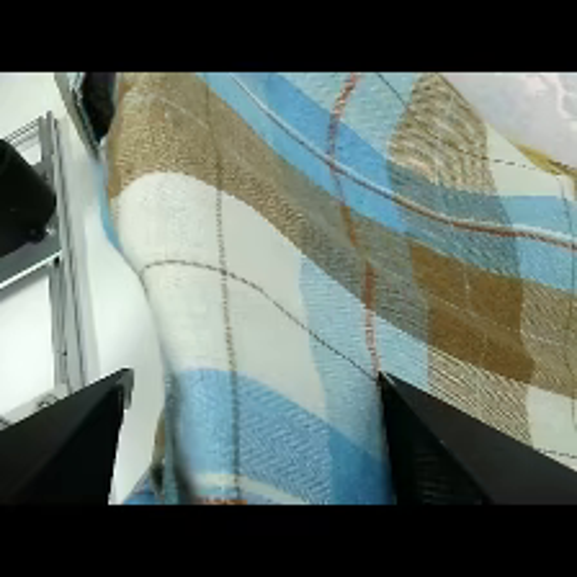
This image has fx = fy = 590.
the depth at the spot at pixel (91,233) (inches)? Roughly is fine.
About 24 in.

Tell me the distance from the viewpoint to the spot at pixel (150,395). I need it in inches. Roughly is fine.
About 18 in.

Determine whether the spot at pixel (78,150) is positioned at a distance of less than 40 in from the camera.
Yes.

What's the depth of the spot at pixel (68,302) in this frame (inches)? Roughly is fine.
About 22 in.

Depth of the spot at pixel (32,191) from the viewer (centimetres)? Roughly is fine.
About 61 cm.

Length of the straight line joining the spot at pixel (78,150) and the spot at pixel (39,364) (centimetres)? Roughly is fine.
About 32 cm.

